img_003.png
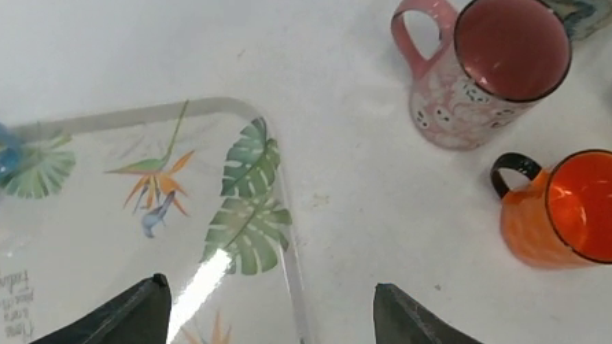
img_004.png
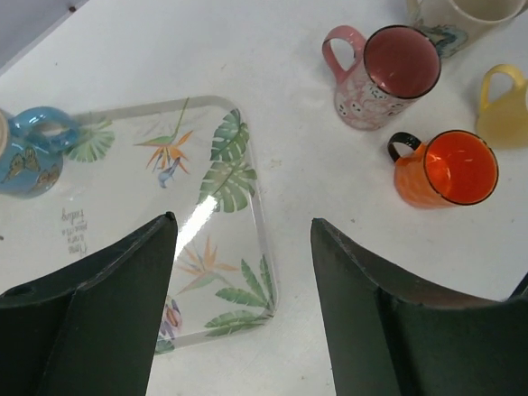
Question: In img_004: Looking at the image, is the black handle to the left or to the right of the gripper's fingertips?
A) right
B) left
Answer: A

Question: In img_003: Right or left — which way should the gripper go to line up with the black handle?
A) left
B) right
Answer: B

